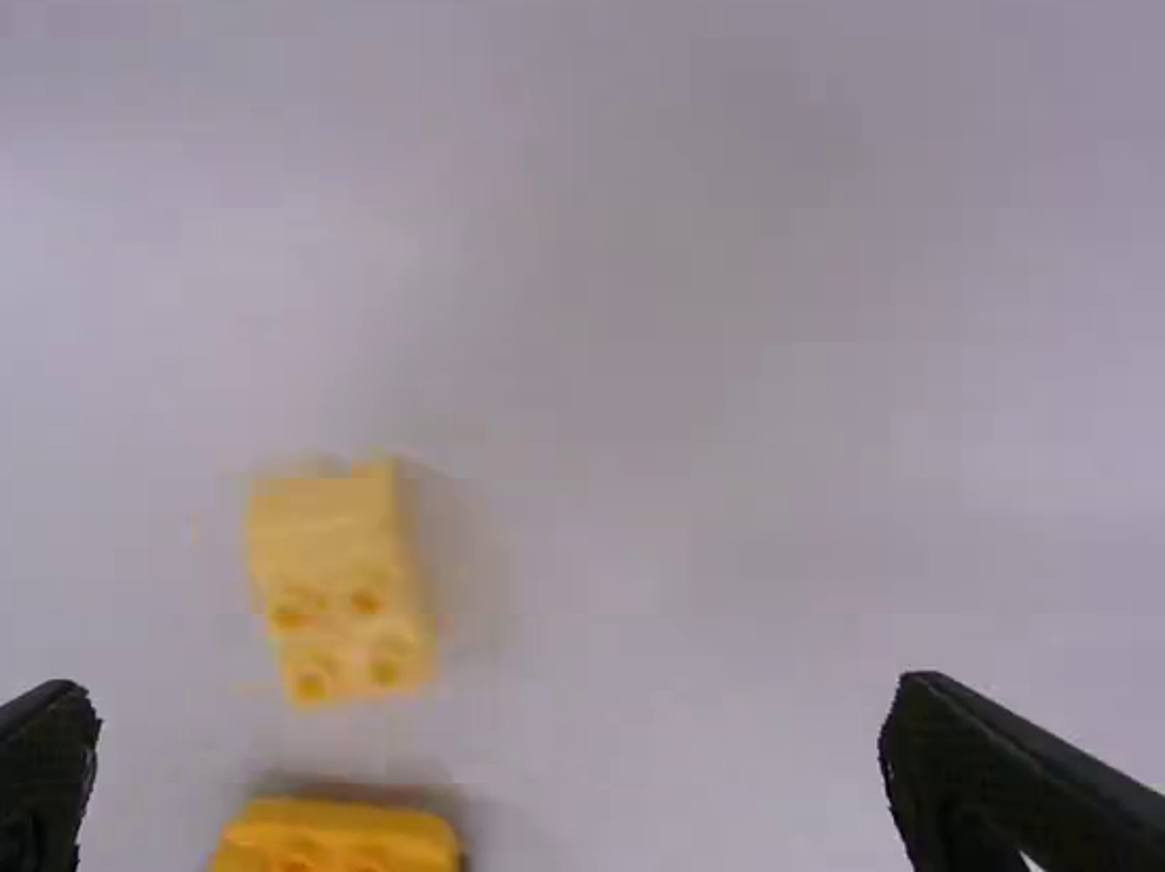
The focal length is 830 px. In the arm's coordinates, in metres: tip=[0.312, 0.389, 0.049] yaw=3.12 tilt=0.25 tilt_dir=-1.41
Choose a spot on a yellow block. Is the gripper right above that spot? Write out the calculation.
Yellow block: at (291, 860)
Spot straight below the gripper: (514, 500)
Error right in the image ≈ -0.047 m
Error up in the image ≈ -0.073 m
Image right, in the arm's axes = (cos(yaw), sin(yaw)) = (cos(3.12), sin(3.12)) = (-1.000, 0.022)
Image up, in the arm's axes = (-sin(yaw), cos(yaw)) = (-0.022, -1.000)
Move = error right × image right + error up × image up = -0.047 × (-1.000, 0.022) + (-0.073) × (-0.022, -1.000) = (0.049, 0.072) m
Goal = tip + move = (0.312, 0.389) + (0.049, 0.072) = (0.361, 0.461) m
Length of the move = √(0.049² + 0.072²) = 0.087 m
Lined up (within 0.02 m)? 0.087 ≥ 0.02, so no
